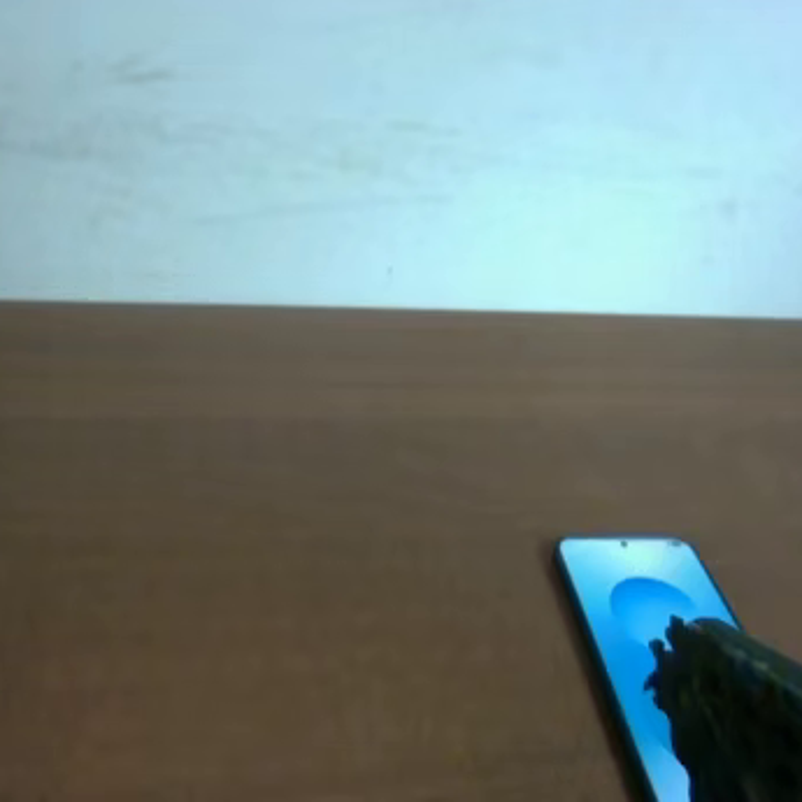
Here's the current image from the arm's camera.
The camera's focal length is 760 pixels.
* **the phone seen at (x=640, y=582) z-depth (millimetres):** 379
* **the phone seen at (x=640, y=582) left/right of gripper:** right
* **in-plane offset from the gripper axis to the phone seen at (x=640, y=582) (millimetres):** right 157; down 183
